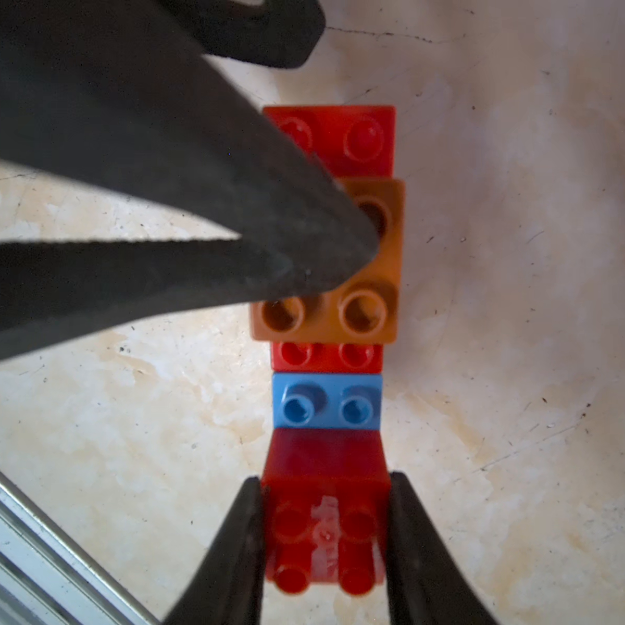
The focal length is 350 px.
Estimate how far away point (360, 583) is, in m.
0.065
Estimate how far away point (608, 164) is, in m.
0.154
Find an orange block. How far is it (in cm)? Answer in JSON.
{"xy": [350, 313], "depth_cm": 7.7}
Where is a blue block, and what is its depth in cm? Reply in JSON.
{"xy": [315, 400], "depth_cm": 9.7}
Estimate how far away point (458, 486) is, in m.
0.196
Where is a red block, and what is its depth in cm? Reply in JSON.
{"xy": [326, 480], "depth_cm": 8.4}
